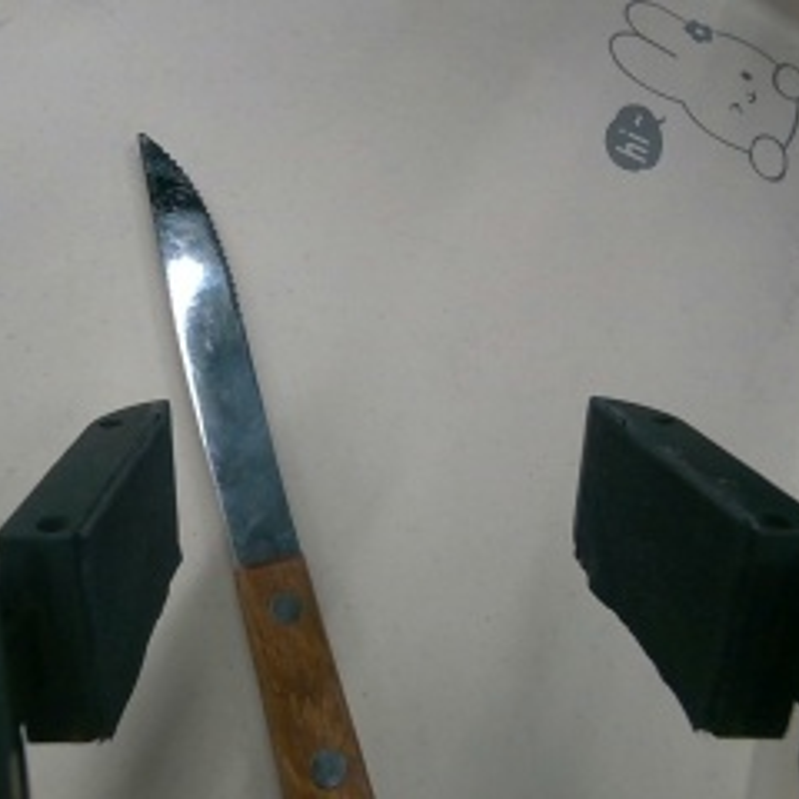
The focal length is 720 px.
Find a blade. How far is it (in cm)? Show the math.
Location: (218, 361)
Edges: (184, 355), (246, 339)
Apparent span = √((246 − 184)² + (355 − 339)²) = 64 px
True span ≈ 1.4 cm
Depth = focal length × true span / apparent span = 720 × 1.4 / 64 = 15.7 cm
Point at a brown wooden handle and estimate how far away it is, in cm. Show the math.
Location: (321, 764)
Edges: (262, 694), (336, 676)
Apparent span = √((336 − 262)² + (694 − 676)²) = 76 px
True span ≈ 1.4 cm
Depth = focal length × true span / apparent span = 720 × 1.4 / 76 = 13.3 cm
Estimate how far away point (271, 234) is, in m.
0.177
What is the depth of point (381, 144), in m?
0.198
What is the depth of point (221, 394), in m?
0.153
